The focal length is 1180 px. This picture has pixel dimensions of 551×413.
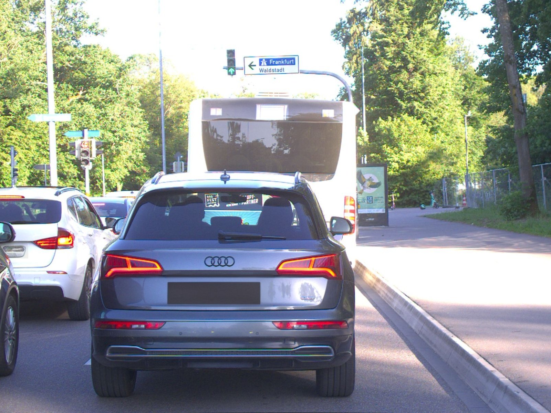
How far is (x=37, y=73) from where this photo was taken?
68.6 metres

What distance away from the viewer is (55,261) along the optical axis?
13.0m

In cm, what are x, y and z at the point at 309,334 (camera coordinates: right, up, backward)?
(22, -83, -765)

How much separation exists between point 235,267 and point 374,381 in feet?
7.73

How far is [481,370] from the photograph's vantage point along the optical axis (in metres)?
9.25

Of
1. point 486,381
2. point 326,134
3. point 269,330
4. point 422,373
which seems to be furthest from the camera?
point 326,134

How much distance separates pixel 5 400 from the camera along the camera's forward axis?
339 inches

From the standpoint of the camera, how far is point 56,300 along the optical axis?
42.7ft

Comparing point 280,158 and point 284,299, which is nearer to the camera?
point 284,299

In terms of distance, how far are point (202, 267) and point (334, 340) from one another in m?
0.98

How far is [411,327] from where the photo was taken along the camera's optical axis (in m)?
13.2

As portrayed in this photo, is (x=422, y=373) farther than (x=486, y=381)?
Yes

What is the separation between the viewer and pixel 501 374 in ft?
28.6

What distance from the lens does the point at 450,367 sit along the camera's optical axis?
10.1 m

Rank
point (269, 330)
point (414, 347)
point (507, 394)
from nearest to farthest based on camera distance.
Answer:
point (269, 330) < point (507, 394) < point (414, 347)

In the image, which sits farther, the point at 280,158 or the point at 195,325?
the point at 280,158

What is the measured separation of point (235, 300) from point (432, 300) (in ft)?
22.9

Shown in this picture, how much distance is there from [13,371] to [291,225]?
2.84m

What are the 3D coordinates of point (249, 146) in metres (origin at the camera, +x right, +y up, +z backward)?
(-0.38, 0.87, -17.19)

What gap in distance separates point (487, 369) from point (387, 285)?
8.86 meters

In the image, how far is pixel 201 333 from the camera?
7609 millimetres

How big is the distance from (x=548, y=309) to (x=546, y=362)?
3.75 metres

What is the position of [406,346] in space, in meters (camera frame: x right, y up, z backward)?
(1.28, -1.36, -11.51)
